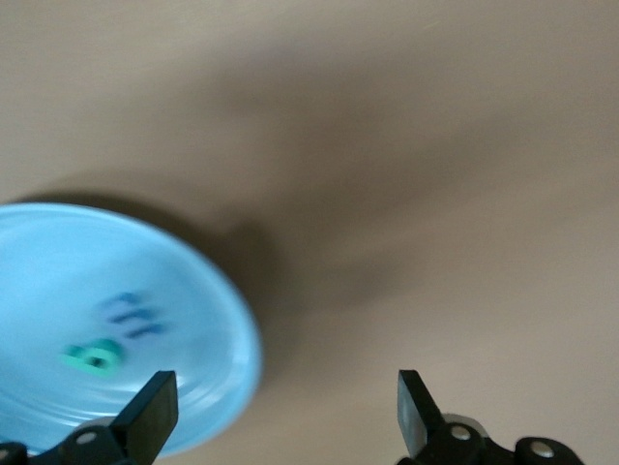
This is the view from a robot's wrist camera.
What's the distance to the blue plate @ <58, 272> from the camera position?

~8.4 inches

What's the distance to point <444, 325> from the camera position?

~10.4 inches

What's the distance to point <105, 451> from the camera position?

~3.8 inches

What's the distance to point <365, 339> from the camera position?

~10.4 inches

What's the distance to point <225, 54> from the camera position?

~6.8 inches

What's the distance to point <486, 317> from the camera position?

~10.4 inches

